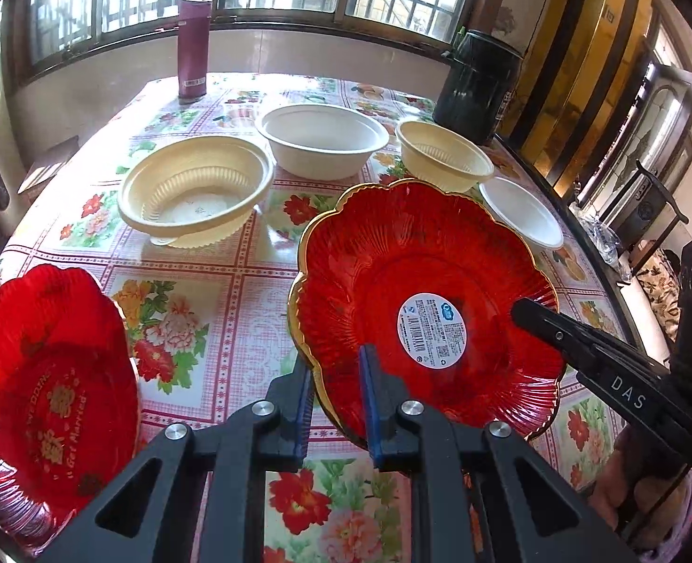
[request] If you measured straight from the surface at (x=483, y=478) to the surface at (x=147, y=194) with a ruler, what would you get in meters? No need to be exact.
[reply] 0.31
[request] Which is closest to the camera between the surface at (x=147, y=194) and the surface at (x=452, y=242)?
[reply] surface at (x=452, y=242)
[request] Quick one: depth of the surface at (x=459, y=314) in meters? No need to be exact.
[reply] 0.16
[request] which one is more distant the surface at (x=188, y=226) or the surface at (x=346, y=30)
[reply] surface at (x=346, y=30)
[request] Which has more distance from the camera: the surface at (x=483, y=478) or the surface at (x=233, y=295)?
[reply] surface at (x=233, y=295)
